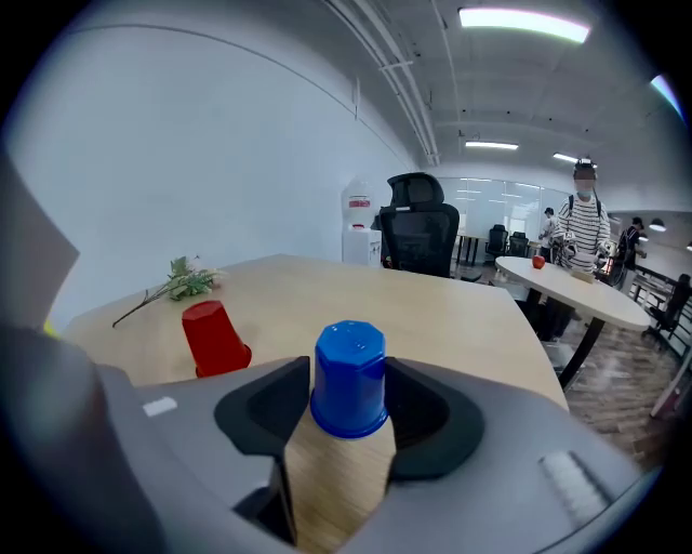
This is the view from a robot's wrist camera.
### What's the depth of the black office chair at (421, 238) in this frame? Use cm. Return JSON.
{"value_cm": 79.5}

### What's the depth of the point at (350, 168) in this frame? Use cm. Return JSON.
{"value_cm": 148.0}

### What's the depth of the point at (463, 331) in this frame? Use cm. Return JSON.
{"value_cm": 21.8}

### What's the depth of the point at (467, 300) in this frame? Use cm. Return JSON.
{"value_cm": 31.4}

### What's the depth of the point at (315, 131) in this frame? Use cm. Return JSON.
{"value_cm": 102.4}

### What's the depth of the point at (377, 160) in this frame? Use cm. Return JSON.
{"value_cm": 192.1}

### Please tell me the depth of the point at (314, 192) as seen from the camera. Use cm. Return JSON.
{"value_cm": 116.4}

### Looking at this photo, what's the depth of the point at (358, 239)? Use cm. Return JSON.
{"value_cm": 145.8}

